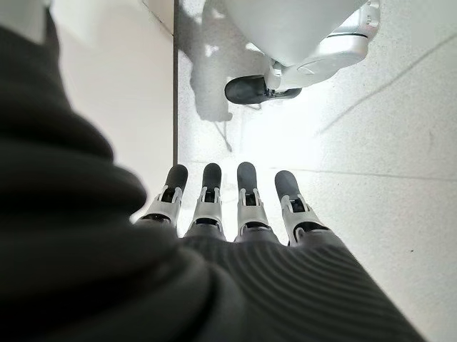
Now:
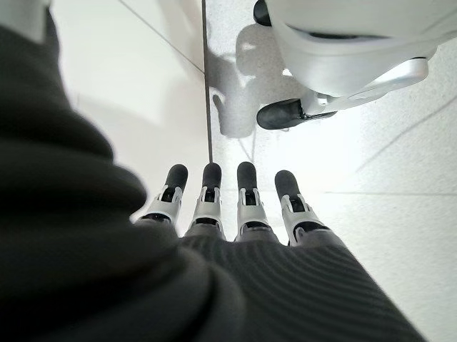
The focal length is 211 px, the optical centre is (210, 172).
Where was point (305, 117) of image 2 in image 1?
[270, 94]
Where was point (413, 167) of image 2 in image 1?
[357, 149]
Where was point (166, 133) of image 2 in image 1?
[126, 92]
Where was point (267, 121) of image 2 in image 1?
[234, 95]
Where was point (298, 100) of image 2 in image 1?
[263, 76]
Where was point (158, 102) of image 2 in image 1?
[119, 56]
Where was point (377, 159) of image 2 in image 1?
[328, 140]
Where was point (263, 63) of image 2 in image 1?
[234, 34]
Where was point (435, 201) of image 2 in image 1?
[372, 180]
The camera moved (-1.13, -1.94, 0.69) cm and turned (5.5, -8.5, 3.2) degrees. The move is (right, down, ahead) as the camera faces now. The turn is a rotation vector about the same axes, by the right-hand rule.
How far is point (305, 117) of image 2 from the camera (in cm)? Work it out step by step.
In image 1: (270, 94)
Lens distortion: small
Without the rotation = (270, 94) rotated by (-5.5, 8.5, -3.2) degrees = (299, 109)
Parallax in y = 109 − 117 = -8 px, too small to triangulate
Depth by eye ≈ 46.2 cm
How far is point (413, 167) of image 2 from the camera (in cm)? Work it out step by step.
In image 1: (357, 149)
Lens distortion: small
Without the rotation = (357, 149) rotated by (-5.5, 8.5, -3.2) degrees = (406, 158)
Parallax in y = 158 − 167 = -9 px, too small to triangulate
Depth by eye ≈ 45.9 cm
